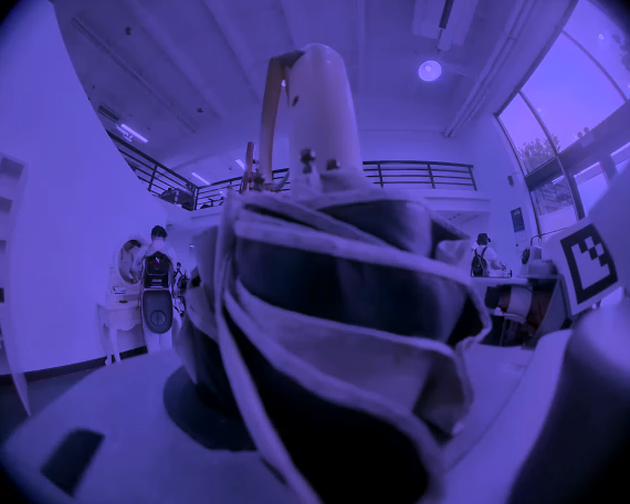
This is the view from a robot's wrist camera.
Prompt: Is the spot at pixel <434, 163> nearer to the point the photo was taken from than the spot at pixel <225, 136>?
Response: Yes.

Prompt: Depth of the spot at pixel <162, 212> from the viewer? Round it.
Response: I'd say 2.0 metres.

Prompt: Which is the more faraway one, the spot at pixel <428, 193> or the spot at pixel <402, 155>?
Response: The spot at pixel <402, 155>, by depth.

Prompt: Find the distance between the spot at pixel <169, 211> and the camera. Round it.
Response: Estimated at 3.3 metres.

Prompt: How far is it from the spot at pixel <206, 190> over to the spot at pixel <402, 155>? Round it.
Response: Roughly 5.5 metres in a straight line.

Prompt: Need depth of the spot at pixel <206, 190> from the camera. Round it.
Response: About 4.1 metres.

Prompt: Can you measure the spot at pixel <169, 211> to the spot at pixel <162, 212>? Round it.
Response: Estimated: 1.8 metres.

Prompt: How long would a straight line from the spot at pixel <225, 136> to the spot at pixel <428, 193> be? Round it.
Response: About 5.8 metres, straight-line.

